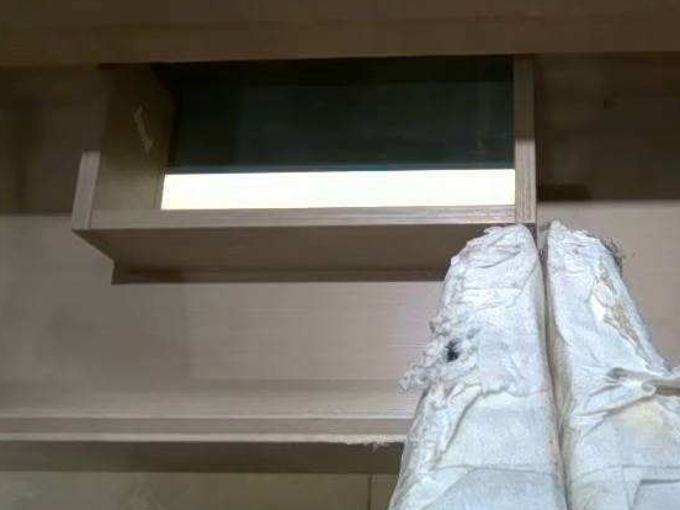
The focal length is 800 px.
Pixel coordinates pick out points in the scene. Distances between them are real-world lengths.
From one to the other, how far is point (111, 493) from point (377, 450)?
0.521 metres

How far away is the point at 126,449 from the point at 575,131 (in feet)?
1.650

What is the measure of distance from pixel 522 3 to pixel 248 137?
0.385 metres

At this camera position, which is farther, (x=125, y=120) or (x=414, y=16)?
(x=125, y=120)

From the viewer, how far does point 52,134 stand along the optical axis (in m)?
0.876

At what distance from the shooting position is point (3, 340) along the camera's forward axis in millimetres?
811

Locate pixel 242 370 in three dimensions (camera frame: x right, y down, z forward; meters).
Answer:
(-0.086, 0.108, 0.755)

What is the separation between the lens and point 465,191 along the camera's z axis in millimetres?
806

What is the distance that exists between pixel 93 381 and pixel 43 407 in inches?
1.97

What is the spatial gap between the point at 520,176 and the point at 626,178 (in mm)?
155

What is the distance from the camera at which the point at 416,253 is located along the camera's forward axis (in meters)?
0.713

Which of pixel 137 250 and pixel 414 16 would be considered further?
pixel 137 250

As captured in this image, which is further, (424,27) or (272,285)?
(272,285)

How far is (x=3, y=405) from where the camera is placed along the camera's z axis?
0.790m

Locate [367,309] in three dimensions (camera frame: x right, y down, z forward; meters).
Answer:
(0.029, 0.053, 0.751)

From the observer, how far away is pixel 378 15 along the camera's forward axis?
603 mm

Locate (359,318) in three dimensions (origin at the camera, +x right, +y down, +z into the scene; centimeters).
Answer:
(2.1, 6.1, 75.0)

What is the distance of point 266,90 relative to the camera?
0.892m

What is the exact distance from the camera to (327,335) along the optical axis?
0.750 m

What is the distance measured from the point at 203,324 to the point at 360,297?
5.91 inches

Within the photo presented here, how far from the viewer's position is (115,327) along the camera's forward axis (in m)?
0.794
